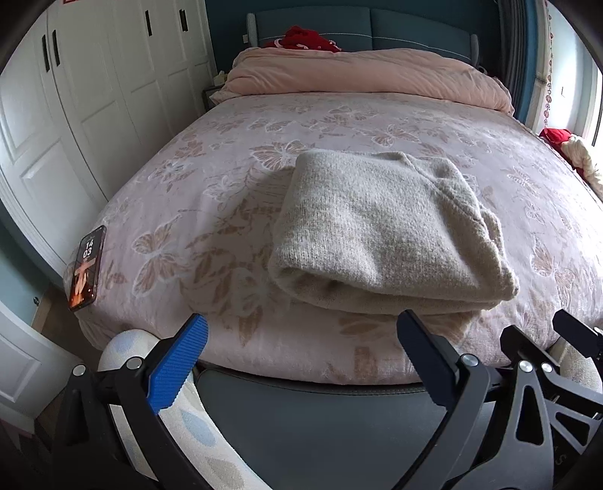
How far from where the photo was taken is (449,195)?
214 millimetres

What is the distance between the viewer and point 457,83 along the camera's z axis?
83.4 cm

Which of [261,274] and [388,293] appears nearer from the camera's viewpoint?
[388,293]

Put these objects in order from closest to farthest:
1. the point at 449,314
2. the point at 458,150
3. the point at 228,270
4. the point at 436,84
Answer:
the point at 449,314 → the point at 228,270 → the point at 458,150 → the point at 436,84

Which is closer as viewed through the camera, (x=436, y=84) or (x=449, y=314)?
(x=449, y=314)

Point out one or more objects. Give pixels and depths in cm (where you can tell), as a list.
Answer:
- wardrobe (94, 94)
- folded sweater (381, 225): 19.6 cm
- phone (86, 267)
- bed (339, 124): 54.5 cm
- headboard (377, 32)

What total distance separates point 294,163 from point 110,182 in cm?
108.6

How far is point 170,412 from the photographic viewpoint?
0.14 meters

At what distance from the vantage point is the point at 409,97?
2.656 feet

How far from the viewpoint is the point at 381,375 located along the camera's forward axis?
7.41 inches

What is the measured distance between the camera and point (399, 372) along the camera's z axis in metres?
0.19

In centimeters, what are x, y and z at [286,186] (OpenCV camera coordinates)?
(-2.1, -9.6, 36.5)

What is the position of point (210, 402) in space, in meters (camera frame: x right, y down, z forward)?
(-0.091, 0.159, 0.184)

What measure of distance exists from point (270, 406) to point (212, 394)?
6.2 centimetres

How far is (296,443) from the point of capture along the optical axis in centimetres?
15.6

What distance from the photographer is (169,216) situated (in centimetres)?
33.6

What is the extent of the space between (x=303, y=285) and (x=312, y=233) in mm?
47

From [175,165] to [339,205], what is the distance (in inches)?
17.51
